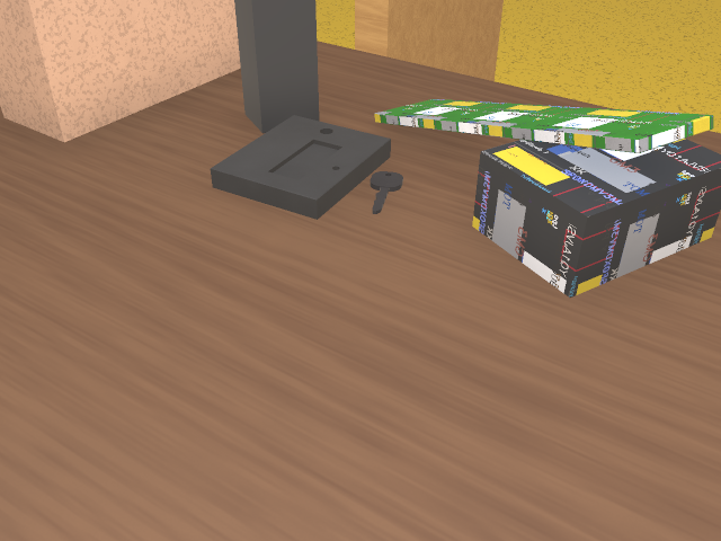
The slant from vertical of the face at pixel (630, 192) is 90 deg.
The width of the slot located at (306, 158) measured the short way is 23 mm.
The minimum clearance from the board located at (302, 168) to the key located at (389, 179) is 4 mm.
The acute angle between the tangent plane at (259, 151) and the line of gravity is 90 deg.
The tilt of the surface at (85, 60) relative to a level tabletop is 90 deg.
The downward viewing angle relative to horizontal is 36 deg.
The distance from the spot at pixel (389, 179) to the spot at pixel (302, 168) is 56 mm.
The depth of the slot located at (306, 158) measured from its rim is 3 mm.
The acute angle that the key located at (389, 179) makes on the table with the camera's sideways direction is 78 deg.
